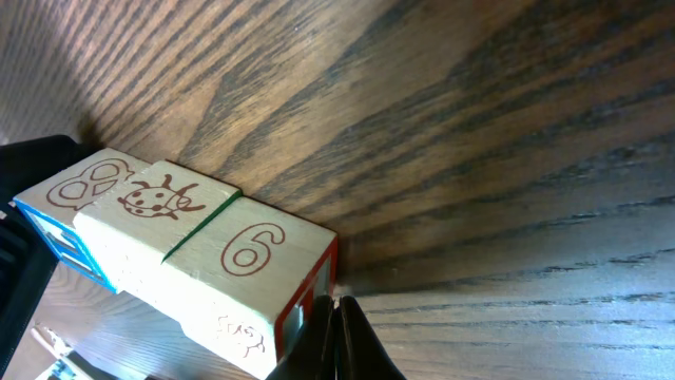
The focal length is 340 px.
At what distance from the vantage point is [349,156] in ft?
0.237

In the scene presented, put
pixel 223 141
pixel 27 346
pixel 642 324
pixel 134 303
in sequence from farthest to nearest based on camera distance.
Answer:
1. pixel 27 346
2. pixel 134 303
3. pixel 223 141
4. pixel 642 324

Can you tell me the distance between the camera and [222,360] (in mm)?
214

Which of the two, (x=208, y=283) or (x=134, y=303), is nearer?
(x=208, y=283)

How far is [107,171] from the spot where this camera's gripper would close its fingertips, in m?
0.083

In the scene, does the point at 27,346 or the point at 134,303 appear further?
the point at 27,346

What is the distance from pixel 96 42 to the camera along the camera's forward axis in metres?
0.088

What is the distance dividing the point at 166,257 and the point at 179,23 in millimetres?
51

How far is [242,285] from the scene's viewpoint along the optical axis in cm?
7.4

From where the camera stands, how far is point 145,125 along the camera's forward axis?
0.100 metres

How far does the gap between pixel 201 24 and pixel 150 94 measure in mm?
32

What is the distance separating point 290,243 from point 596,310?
0.065 m

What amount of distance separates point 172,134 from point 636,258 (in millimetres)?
108

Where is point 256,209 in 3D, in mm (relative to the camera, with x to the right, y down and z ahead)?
(-21, 6, 93)

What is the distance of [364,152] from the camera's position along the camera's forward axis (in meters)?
0.070

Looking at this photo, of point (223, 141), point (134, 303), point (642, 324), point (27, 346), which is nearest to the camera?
point (642, 324)

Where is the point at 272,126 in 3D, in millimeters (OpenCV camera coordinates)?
(-14, -14, 77)

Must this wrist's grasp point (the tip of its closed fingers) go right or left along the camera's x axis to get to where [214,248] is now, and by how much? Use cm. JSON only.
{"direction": "left", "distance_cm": 2.8}

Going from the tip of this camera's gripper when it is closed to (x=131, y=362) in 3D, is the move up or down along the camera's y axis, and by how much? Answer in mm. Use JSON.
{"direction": "down", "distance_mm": 175}

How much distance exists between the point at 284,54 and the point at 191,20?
2.3 cm

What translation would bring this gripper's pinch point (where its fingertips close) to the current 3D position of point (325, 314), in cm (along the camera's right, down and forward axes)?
(-0.2, -0.6, -1.5)

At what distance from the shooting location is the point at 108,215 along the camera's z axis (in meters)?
0.085

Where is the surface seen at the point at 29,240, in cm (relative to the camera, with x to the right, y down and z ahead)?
(-10.1, 1.7, 11.2)

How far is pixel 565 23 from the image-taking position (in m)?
0.044

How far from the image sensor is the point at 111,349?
431 millimetres

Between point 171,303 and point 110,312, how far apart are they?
26.7 cm
